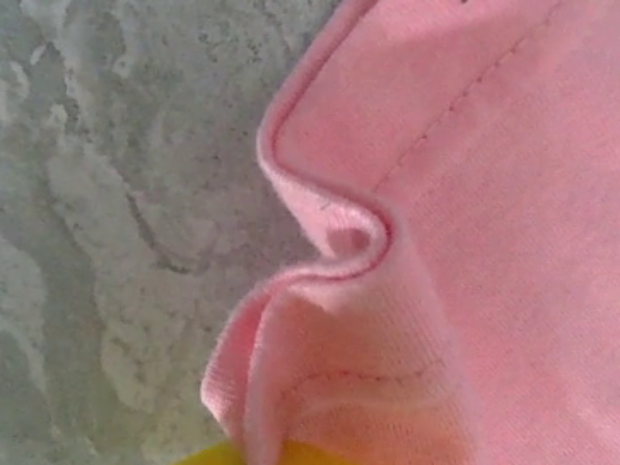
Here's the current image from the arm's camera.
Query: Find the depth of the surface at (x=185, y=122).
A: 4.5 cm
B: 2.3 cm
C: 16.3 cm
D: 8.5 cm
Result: D: 8.5 cm
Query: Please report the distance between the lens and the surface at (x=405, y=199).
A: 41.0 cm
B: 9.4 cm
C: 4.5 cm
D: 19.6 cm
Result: B: 9.4 cm
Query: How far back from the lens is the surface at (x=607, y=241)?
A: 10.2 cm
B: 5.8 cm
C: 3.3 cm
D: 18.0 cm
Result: A: 10.2 cm
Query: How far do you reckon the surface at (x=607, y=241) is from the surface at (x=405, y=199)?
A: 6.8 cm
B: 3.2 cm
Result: B: 3.2 cm
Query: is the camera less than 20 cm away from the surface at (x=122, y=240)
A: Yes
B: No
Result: A: Yes
